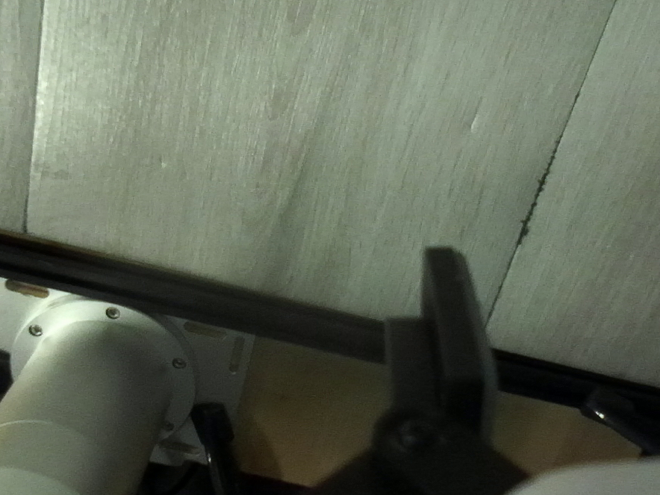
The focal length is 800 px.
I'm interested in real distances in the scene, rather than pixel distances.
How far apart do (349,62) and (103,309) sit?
0.729 feet

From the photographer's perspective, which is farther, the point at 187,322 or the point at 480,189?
the point at 187,322

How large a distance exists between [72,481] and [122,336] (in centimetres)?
11.9

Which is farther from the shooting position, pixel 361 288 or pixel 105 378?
pixel 361 288

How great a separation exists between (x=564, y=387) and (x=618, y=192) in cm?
13.8

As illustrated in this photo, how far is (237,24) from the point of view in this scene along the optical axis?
18.01 inches

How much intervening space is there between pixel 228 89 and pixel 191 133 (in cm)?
3.6

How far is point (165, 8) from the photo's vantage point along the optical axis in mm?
456

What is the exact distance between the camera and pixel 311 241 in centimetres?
51.5

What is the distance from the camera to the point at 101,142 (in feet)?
1.623

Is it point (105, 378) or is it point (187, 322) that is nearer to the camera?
point (105, 378)

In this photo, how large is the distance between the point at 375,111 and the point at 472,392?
37.6cm

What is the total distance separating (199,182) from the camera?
1.646ft

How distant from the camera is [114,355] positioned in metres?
0.491

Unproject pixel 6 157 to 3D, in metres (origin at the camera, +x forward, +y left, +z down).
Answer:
(0.504, 0.197, -0.055)

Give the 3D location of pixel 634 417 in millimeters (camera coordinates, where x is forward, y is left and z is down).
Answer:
(520, -202, 113)

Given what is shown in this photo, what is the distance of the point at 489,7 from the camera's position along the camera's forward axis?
444 millimetres

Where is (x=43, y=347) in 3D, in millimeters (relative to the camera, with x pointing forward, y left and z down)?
(494, 172, 61)

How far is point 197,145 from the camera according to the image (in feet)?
1.612

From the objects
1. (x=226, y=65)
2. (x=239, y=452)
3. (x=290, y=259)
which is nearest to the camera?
(x=226, y=65)

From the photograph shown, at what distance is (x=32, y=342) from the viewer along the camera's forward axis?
555 millimetres

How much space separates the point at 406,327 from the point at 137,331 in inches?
16.17

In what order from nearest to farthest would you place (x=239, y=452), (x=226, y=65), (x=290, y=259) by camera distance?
(x=226, y=65) → (x=290, y=259) → (x=239, y=452)
